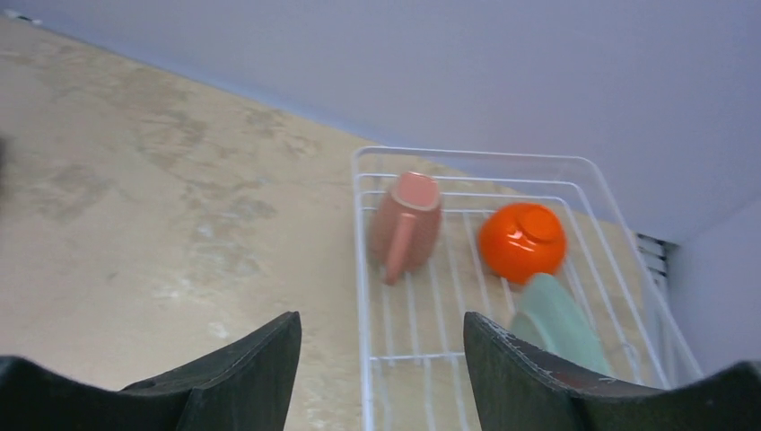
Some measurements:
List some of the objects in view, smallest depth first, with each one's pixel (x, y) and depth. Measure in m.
1. light green cup: [547, 317], 0.293 m
2. pink mug: [405, 228], 0.388 m
3. white wire dish rack: [414, 366], 0.424 m
4. orange bowl: [519, 242], 0.452 m

